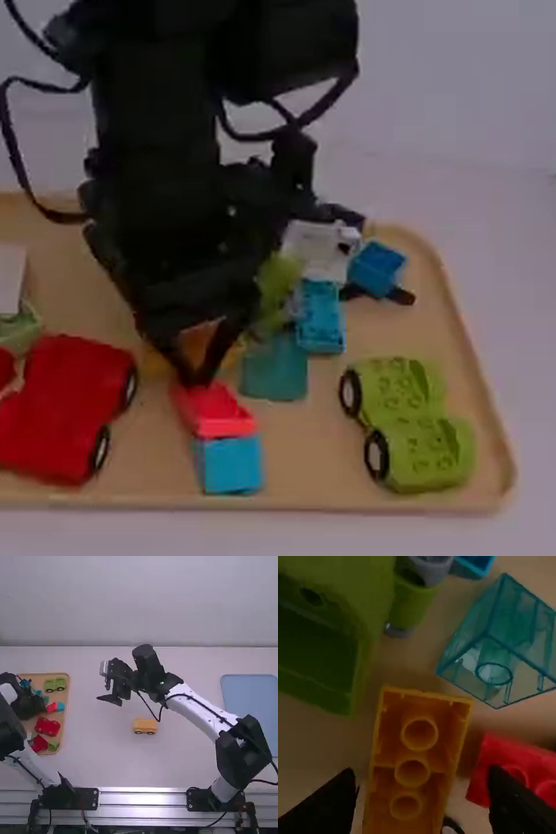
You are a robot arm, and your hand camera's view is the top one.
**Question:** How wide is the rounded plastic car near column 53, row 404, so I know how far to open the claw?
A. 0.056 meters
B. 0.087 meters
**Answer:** A

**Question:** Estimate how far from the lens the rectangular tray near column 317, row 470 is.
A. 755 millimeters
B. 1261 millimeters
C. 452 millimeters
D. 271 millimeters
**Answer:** C

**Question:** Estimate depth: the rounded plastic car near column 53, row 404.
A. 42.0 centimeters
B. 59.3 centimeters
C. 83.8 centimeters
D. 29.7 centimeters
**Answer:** A

